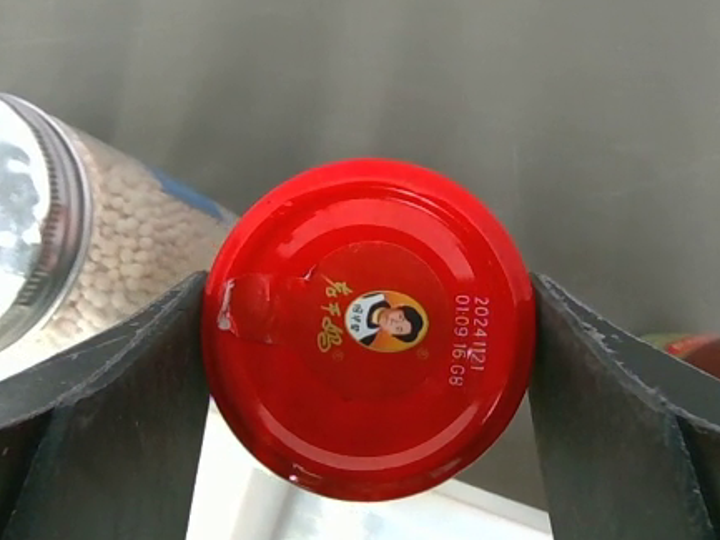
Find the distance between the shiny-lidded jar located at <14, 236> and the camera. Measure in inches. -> 4.7 inches.
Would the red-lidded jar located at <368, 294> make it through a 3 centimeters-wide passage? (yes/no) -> No.
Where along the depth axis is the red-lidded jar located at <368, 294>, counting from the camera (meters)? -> 0.125 meters.
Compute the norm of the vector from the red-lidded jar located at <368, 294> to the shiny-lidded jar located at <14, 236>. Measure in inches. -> 2.6 inches.
